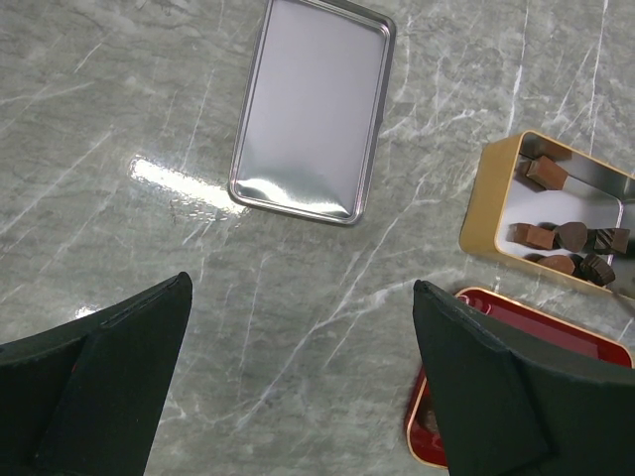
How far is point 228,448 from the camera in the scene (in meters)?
0.32

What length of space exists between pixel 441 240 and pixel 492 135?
12.2cm

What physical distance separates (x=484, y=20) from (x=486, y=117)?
9.9 cm

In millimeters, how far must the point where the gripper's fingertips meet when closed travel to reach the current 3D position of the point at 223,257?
187

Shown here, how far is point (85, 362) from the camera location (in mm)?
83

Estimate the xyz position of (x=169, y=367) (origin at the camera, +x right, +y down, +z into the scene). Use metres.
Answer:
(-0.049, 0.042, 0.129)

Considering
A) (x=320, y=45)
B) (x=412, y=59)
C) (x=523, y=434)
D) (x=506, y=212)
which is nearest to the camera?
(x=523, y=434)

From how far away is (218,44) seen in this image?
322mm

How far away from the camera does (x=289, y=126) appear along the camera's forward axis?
0.34m

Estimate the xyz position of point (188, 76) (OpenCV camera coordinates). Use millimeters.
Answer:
(-105, -134, 316)

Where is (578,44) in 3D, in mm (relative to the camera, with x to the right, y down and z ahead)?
(286, -214, 418)

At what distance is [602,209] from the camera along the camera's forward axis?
1.389ft

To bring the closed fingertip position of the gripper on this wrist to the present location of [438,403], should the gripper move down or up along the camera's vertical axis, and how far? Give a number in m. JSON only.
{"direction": "down", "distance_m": 0.032}

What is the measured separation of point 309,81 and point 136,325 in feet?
0.95

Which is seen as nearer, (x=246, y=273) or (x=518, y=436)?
(x=518, y=436)

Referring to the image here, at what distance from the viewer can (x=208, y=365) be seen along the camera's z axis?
32.0 centimetres

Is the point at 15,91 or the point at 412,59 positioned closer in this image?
the point at 15,91

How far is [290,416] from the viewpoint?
33.7 centimetres

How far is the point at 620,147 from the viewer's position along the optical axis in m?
0.43

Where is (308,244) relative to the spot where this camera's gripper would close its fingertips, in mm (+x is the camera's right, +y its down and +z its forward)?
(-1, -14, 192)

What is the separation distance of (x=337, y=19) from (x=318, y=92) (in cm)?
7.1

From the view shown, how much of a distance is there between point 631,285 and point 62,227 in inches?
21.21

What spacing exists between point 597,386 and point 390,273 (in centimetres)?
31.1

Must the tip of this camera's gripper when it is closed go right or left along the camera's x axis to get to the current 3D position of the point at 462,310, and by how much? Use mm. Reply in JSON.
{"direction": "right", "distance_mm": 47}

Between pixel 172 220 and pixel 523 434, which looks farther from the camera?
pixel 172 220

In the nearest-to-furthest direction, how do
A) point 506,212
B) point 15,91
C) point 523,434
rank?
point 523,434, point 15,91, point 506,212

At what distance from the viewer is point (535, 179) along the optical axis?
39.0 centimetres
